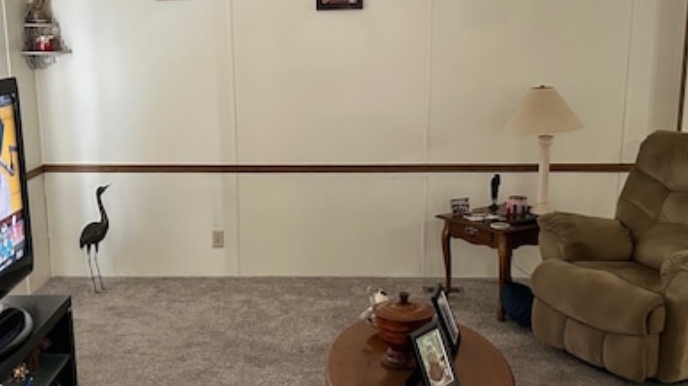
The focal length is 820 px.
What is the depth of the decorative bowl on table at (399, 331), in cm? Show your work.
Opposite edges: (402, 290), (402, 368)
Real size ≈ 25.8 cm
Size in pixels = 368 - 290 = 78 px
Distance = focal length * real size / size in pixels = 820 * 25.8 / 78 = 271.2 cm
